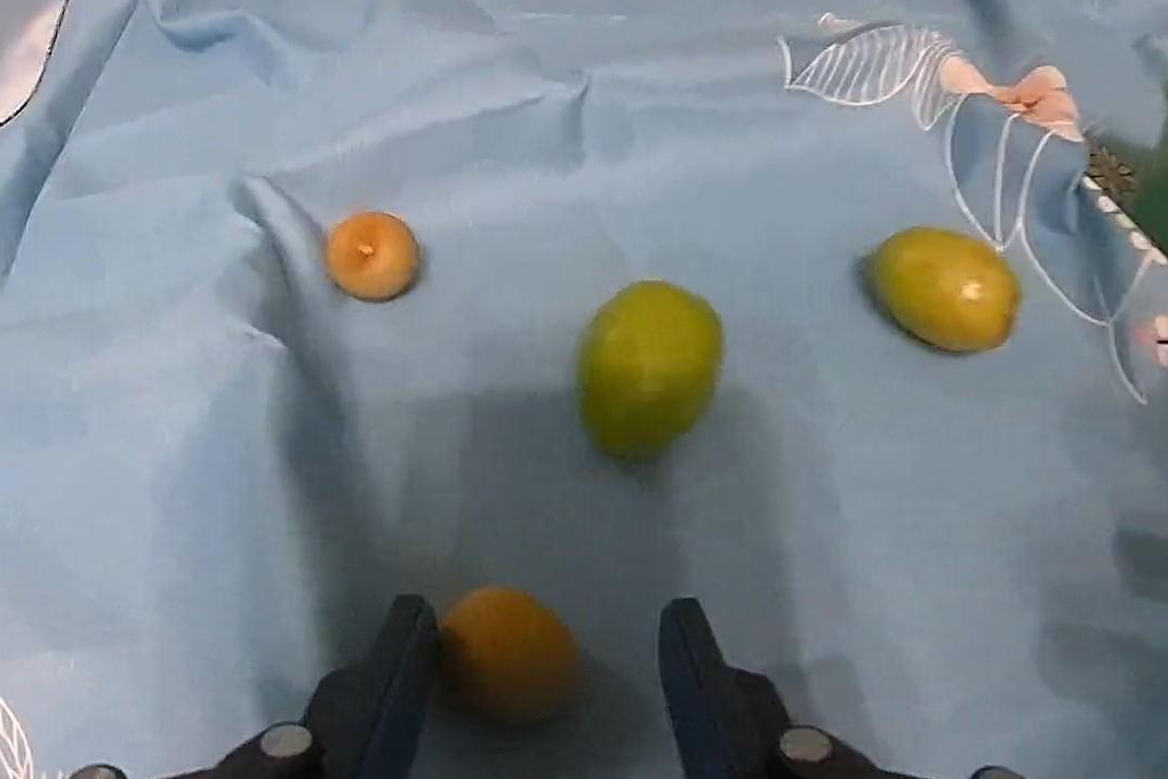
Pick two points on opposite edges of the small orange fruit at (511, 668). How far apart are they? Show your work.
Real size ≈ 2.6 cm
Edge pixels: (510, 587), (513, 724)
Size in the image = √((513 - 510)² + (724 - 587)²) = 137 px
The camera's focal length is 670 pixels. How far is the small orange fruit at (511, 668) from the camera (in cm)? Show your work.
Distance from the camera = focal length × real size / size in the image = 670 × 2.6 / 137 = 12.7 cm
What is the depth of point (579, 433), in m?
0.16
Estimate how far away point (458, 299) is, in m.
0.18
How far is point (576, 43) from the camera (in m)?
0.24
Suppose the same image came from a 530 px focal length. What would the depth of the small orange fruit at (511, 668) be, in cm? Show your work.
Distance from the camera = focal length × real size / size in the image = 530 × 2.6 / 137 = 10.1 cm
